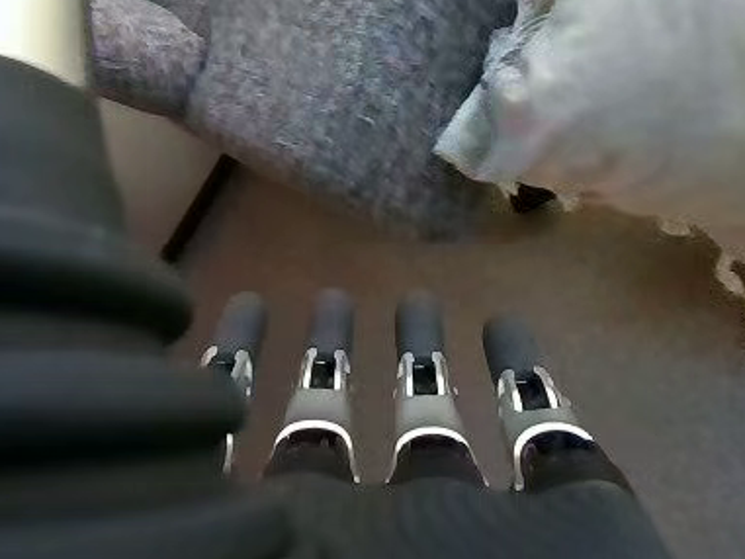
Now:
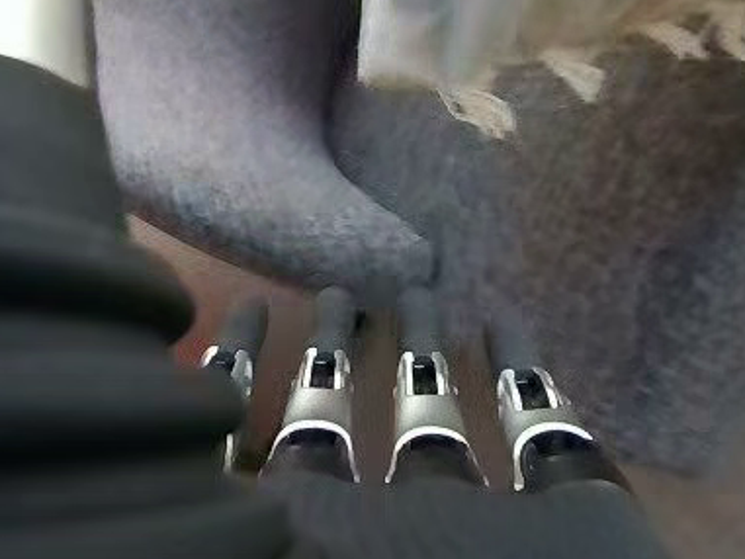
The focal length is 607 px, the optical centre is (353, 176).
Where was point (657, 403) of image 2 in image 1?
[379, 129]
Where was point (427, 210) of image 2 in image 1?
[202, 2]
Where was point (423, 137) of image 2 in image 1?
out of view
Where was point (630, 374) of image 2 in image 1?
[353, 101]
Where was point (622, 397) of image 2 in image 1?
[345, 125]
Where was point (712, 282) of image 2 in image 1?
[433, 8]
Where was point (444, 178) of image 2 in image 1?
out of view
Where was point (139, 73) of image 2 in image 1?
out of view
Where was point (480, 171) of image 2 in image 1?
out of view
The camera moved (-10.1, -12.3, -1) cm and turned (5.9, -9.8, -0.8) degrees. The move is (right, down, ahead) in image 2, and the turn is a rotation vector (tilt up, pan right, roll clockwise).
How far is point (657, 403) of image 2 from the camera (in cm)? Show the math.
Match in image 1: (379, 129)
Lens distortion: small
Corrected for the turn = (379, 129) rotated by (-5.9, 9.8, 0.8) degrees = (485, 193)
Disparity in y = 193 - 403 = -210 px
Pixels from centre = 193 - 176 = 17 px
Depth = (focal length * move down - pixels from centre * move ahead) / disparity = (607 * (-12.3) - 17 * (-1)) / (-210) = (-7466.1 - (-17)) / (-210) = -7449.1 / (-210) = 35.5 cm
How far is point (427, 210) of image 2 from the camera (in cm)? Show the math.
Match in image 1: (202, 2)
Lens distortion: small
Corrected for the turn = (202, 2) rotated by (-5.9, 9.8, 0.8) degrees = (313, 70)
Disparity in y = 70 - 210 = -140 px
Pixels from centre = 70 - 176 = -106 px
Depth = (focal length * move down - pixels from centre * move ahead) / disparity = (607 * (-12.3) - (-106) * (-1)) / (-140) = (-7466.1 - 106) / (-140) = -7572.1 / (-140) = 54.1 cm
